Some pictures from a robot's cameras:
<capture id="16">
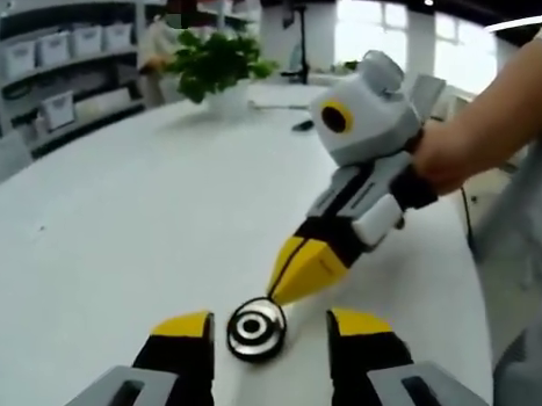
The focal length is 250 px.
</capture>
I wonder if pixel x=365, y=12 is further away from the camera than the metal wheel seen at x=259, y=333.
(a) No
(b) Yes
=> b
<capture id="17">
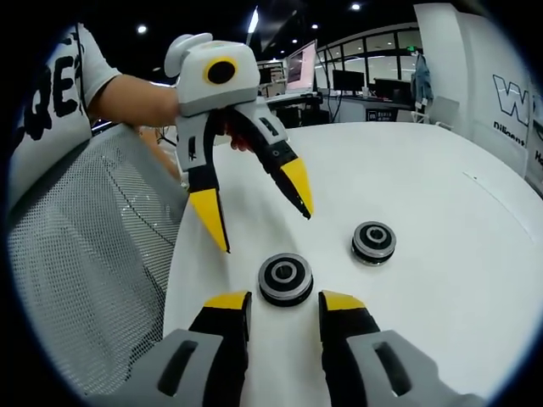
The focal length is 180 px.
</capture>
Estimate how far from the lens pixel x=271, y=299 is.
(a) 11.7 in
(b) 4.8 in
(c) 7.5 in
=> b
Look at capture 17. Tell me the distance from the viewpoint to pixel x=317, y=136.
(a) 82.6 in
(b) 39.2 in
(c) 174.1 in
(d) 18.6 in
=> d
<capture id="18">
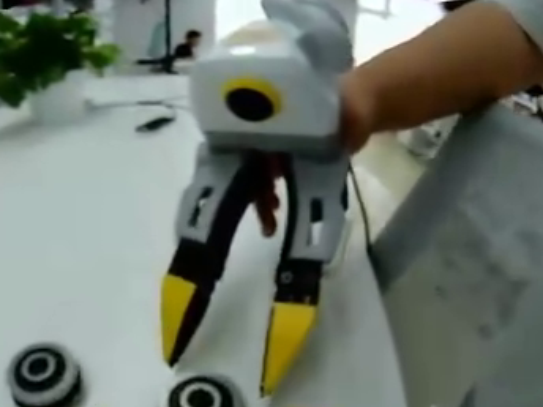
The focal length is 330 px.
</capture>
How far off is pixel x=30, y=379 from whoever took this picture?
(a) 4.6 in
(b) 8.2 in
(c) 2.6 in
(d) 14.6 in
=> a
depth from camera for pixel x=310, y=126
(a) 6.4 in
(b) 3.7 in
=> a
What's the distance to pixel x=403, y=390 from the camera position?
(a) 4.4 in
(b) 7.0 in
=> b
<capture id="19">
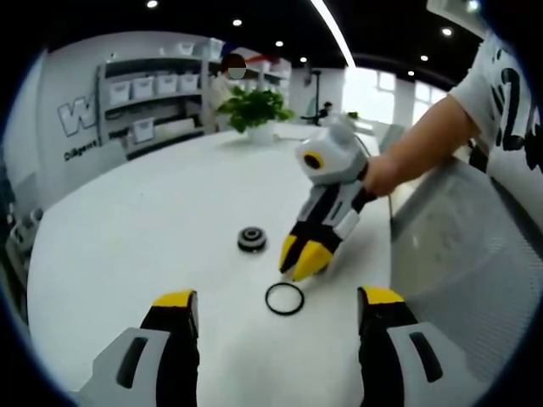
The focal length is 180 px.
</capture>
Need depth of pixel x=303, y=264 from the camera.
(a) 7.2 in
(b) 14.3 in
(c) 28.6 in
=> a
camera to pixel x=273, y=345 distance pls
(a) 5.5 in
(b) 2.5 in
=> a
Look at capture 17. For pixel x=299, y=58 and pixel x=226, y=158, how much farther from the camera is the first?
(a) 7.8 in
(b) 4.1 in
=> a
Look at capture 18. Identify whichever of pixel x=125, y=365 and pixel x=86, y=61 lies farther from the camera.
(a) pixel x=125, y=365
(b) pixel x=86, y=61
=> b
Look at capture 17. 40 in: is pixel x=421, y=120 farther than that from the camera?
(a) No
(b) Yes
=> b
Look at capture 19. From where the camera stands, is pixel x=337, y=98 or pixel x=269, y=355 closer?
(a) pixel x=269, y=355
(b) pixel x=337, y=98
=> a
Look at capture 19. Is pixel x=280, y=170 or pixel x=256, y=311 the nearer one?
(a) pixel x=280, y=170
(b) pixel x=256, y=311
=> b
